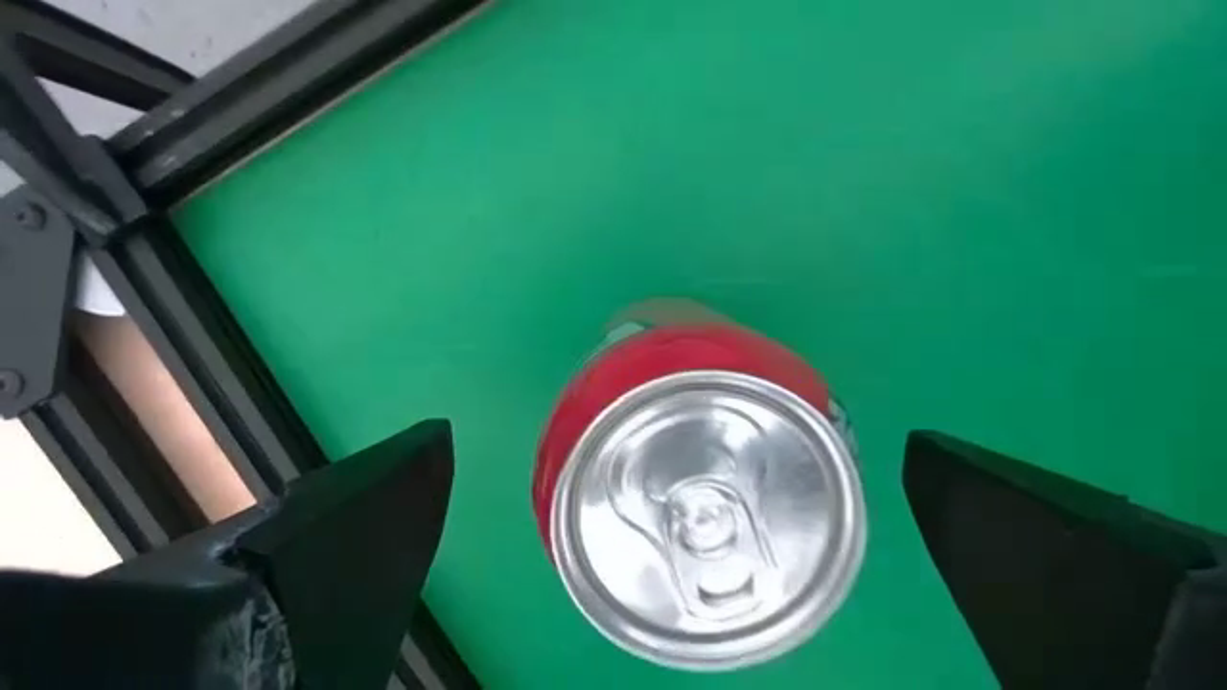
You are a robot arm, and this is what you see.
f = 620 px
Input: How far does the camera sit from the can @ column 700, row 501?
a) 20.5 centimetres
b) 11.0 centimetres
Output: b
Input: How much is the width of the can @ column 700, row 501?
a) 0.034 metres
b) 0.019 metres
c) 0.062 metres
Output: c
